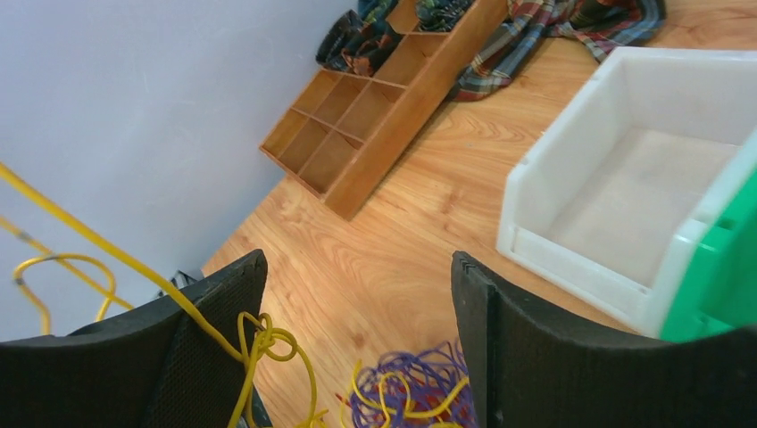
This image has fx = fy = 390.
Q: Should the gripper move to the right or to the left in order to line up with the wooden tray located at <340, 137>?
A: Left
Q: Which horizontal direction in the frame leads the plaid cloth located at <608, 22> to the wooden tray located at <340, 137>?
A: Left
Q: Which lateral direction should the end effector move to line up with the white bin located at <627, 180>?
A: Right
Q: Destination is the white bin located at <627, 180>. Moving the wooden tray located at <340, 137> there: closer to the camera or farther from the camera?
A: Closer
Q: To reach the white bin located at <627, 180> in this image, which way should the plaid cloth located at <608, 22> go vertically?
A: Down
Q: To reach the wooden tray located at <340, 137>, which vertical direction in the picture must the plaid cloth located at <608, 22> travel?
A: Down
